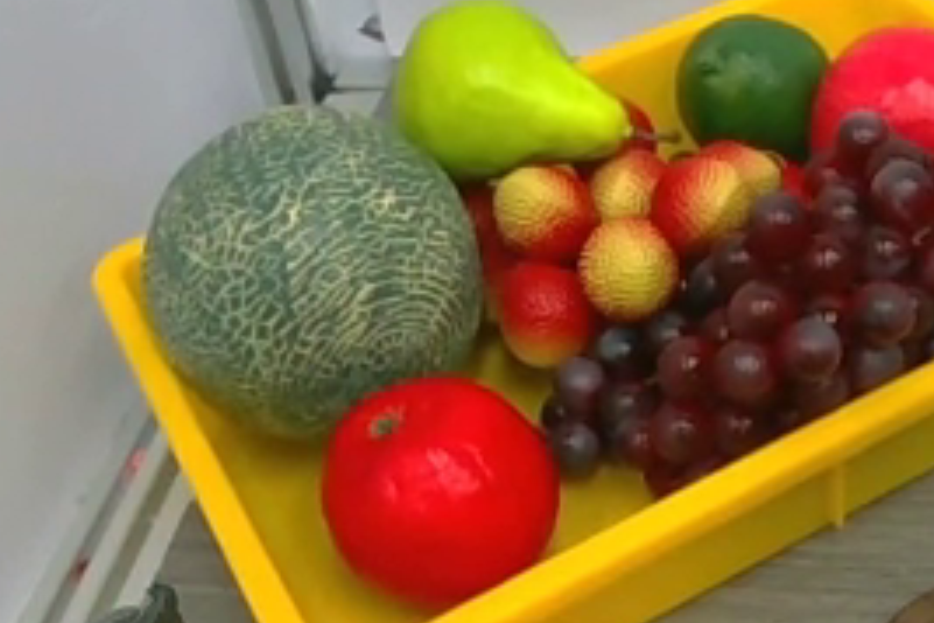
If a marble started at the netted green melon and rolled straight toward the right edge of the photo, would it cross the photo's centre line?
Yes

Suppose you trimmed away the right half of the picture. Would most of the netted green melon remain?
Yes

